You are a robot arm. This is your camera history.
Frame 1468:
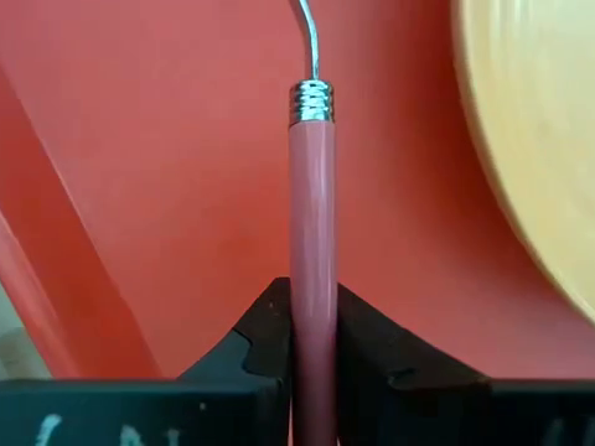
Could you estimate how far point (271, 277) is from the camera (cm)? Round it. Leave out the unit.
14
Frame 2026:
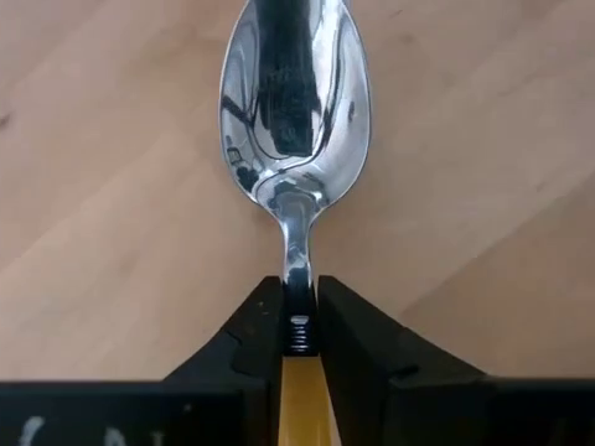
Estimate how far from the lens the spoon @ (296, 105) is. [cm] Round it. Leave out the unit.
11
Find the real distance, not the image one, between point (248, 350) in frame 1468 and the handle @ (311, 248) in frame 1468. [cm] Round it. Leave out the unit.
2
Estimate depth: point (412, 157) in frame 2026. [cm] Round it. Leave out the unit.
13
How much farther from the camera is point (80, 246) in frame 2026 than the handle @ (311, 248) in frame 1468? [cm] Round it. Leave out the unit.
5
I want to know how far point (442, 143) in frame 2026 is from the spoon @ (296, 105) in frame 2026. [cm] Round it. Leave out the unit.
5
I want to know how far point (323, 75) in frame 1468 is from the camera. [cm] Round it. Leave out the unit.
14
